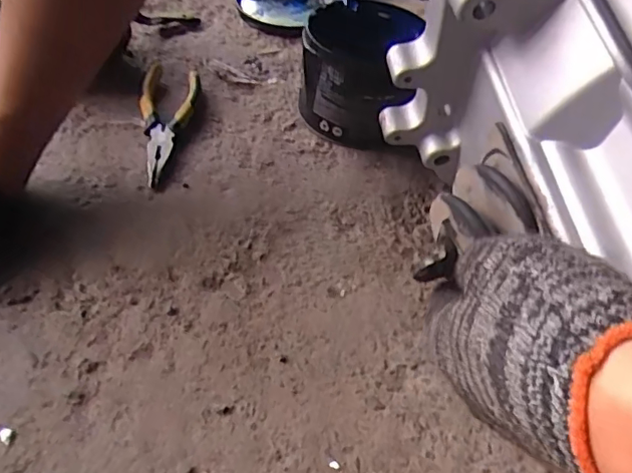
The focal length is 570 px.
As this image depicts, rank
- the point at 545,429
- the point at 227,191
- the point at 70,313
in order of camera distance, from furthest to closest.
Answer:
1. the point at 227,191
2. the point at 70,313
3. the point at 545,429

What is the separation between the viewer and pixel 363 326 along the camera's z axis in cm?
41.8

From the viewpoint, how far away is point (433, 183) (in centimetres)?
53.7

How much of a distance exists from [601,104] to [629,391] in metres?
0.161

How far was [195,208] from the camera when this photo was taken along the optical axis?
1.564 feet

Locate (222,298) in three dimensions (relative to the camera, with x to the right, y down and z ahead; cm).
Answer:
(-6.9, 4.6, 42.3)

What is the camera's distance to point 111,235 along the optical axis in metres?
0.453

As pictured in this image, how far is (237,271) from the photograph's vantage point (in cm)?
44.4

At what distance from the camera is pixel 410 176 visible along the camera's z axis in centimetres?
53.8

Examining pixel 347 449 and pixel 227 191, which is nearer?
pixel 347 449

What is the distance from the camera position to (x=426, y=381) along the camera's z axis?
0.394 m

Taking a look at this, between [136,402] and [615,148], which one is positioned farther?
[136,402]

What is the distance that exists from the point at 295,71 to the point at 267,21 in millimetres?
111

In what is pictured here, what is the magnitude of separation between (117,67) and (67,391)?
381 millimetres

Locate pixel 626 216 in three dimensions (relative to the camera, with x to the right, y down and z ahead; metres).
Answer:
(0.138, -0.009, 0.255)

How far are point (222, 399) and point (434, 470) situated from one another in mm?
140

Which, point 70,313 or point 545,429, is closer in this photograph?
point 545,429

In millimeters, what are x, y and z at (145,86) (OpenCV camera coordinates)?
(-168, -148, 565)

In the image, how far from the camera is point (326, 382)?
384 mm

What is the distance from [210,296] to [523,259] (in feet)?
0.882

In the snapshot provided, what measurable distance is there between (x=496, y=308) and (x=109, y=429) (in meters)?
0.255

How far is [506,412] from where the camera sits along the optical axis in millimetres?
208

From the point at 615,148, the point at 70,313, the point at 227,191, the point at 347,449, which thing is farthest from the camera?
the point at 227,191
